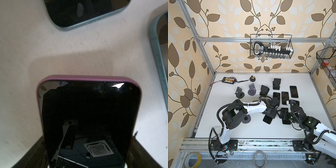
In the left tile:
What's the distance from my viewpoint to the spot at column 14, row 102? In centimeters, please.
9.0

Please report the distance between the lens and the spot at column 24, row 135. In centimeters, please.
9.8

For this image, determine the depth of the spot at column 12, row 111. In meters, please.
0.091

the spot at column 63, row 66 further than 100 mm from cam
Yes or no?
No

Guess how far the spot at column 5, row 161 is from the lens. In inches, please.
4.0

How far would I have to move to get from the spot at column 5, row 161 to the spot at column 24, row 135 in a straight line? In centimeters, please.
3.5

